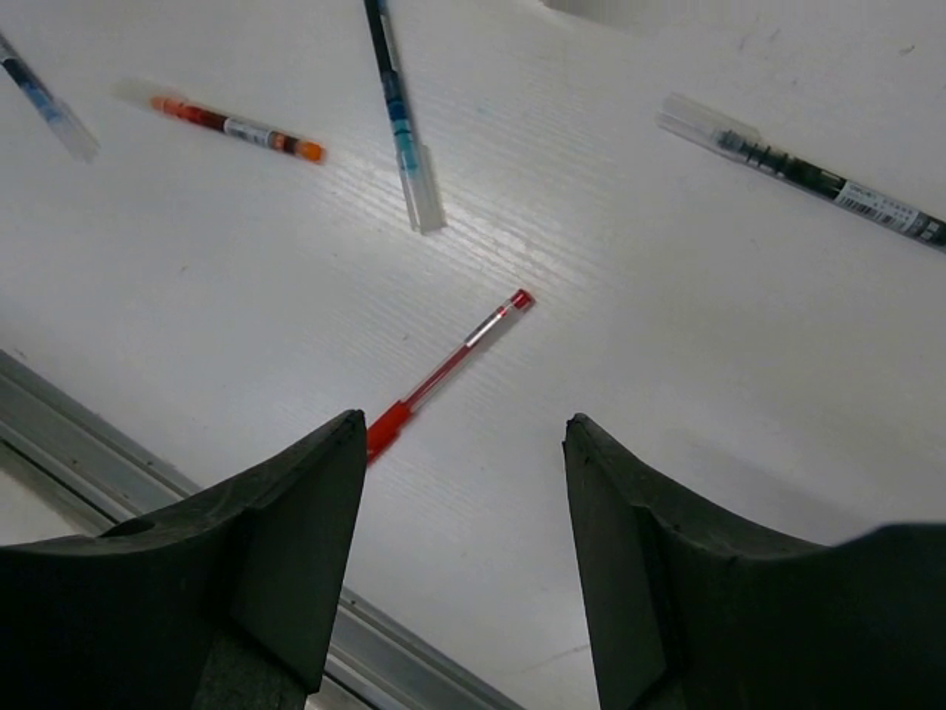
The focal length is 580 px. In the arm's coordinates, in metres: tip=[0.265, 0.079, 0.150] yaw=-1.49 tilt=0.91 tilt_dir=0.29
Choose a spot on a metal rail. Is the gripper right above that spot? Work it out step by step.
Metal rail: at (89, 445)
Spot straight below the gripper: (551, 393)
Error right in the image ≈ -0.291 m
Error up in the image ≈ -0.038 m
Image right, in the arm's axes = (cos(yaw), sin(yaw)) = (cos(-1.49), sin(-1.49)) = (0.081, -0.997)
Image up, in the arm's axes = (-sin(yaw), cos(yaw)) = (0.997, 0.081)
Move = error right · image right + error up · image up = -0.291 · (0.081, -0.997) + (-0.038) · (0.997, 0.081) = (-0.061, 0.287) m
Target = tip + move = (0.265, 0.079) + (-0.061, 0.287) = (0.204, 0.366) m
Distance to move = √((-0.061)² + 0.287²) = 0.293 m
Lined up (within 0.02 m)? 0.293 ≥ 0.02, so no
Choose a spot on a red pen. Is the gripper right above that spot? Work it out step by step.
Red pen: at (445, 374)
Spot straight below the gripper: (551, 393)
Error right in the image ≈ -0.054 m
Error up in the image ≈ 0.008 m
Image right, in the arm's axes = (cos(yaw), sin(yaw)) = (cos(-1.49), sin(-1.49)) = (0.081, -0.997)
Image up, in the arm's axes = (-sin(yaw), cos(yaw)) = (0.997, 0.081)
Move = error right · image right + error up · image up = -0.054 · (0.081, -0.997) + 0.008 · (0.997, 0.081) = (0.004, 0.054) m
Target = tip + move = (0.265, 0.079) + (0.004, 0.054) = (0.269, 0.133) m
Distance to move = √(0.004² + 0.054²) = 0.054 m
Lined up (within 0.02 m)? 0.054 ≥ 0.02, so no
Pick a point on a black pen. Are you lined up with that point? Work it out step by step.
Black pen: at (806, 169)
Spot straight below the gripper: (551, 393)
Error right in the image ≈ 0.110 m
Error up in the image ≈ 0.096 m
Image right, in the arm's axes = (cos(yaw), sin(yaw)) = (cos(-1.49), sin(-1.49)) = (0.081, -0.997)
Image up, in the arm's axes = (-sin(yaw), cos(yaw)) = (0.997, 0.081)
Move = error right · image right + error up · image up = 0.110 · (0.081, -0.997) + 0.096 · (0.997, 0.081) = (0.105, -0.102) m
Target = tip + move = (0.265, 0.079) + (0.105, -0.102) = (0.370, -0.023) m
Distance to move = √(0.105² + (-0.102)²) = 0.146 m
Lined up (within 0.02 m)? 0.146 ≥ 0.02, so no
